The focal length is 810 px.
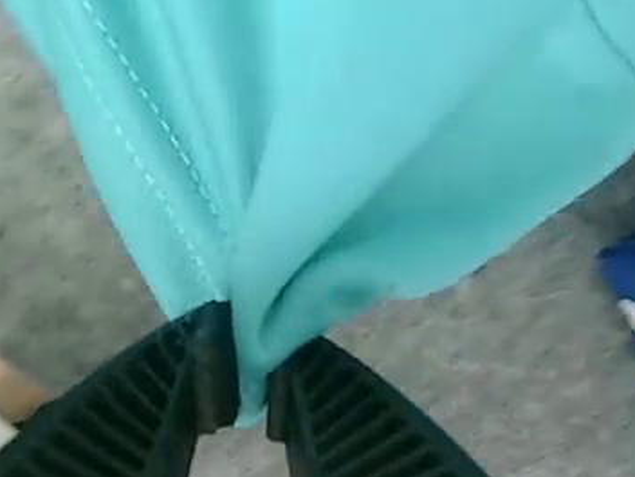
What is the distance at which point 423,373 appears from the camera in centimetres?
21.8

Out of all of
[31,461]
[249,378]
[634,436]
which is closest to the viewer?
[31,461]

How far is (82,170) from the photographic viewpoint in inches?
7.54

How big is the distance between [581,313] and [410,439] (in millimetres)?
119

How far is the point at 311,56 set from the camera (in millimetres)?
148

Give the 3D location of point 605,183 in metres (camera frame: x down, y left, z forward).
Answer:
(-0.013, -0.067, 0.190)

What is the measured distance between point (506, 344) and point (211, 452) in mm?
88

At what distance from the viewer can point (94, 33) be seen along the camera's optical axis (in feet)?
0.494

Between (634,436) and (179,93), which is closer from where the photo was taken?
(179,93)

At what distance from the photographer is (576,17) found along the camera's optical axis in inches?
6.15

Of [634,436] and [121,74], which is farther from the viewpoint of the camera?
[634,436]

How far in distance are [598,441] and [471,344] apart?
49 millimetres

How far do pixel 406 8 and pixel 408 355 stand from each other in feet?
0.325

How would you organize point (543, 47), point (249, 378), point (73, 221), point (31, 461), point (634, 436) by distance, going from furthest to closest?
point (634, 436), point (73, 221), point (543, 47), point (249, 378), point (31, 461)

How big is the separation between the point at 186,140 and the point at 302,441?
0.071m

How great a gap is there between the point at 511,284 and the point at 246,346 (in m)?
0.091

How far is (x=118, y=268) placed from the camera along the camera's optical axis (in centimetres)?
20.4

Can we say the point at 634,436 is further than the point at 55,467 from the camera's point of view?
Yes

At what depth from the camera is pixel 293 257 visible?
143 millimetres

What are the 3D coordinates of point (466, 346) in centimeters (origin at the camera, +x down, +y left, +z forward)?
(2.8, -3.9, 21.4)

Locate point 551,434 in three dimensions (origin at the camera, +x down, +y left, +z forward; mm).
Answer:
(54, -64, 228)

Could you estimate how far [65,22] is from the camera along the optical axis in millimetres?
153

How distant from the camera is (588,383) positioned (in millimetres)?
219
